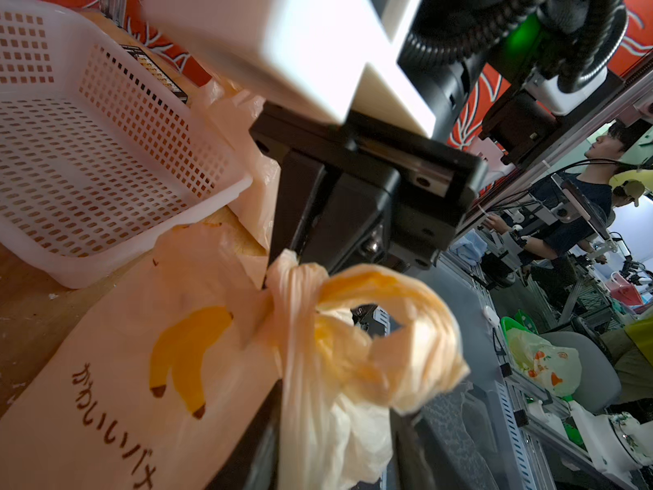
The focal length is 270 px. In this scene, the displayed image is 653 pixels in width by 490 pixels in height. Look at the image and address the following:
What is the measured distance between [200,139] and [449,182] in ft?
1.362

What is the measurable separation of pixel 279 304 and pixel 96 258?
226mm

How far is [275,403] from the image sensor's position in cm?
8.2

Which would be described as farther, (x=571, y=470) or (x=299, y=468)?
(x=571, y=470)

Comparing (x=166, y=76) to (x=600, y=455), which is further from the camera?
(x=600, y=455)

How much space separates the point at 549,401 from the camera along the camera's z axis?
720mm

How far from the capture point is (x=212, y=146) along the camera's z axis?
421 millimetres

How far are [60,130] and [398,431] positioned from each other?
0.541 metres

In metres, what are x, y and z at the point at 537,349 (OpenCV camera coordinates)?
(0.775, 0.357, 0.977)

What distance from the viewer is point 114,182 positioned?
1.302ft

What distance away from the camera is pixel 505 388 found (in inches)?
25.69

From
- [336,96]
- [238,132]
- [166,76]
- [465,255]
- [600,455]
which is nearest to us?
[336,96]

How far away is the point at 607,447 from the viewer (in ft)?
2.212

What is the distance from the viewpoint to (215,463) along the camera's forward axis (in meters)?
0.105

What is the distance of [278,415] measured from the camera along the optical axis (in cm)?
7.9

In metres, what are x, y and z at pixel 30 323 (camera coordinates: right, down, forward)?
(-0.276, 0.069, 0.274)

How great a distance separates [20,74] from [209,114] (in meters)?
0.241
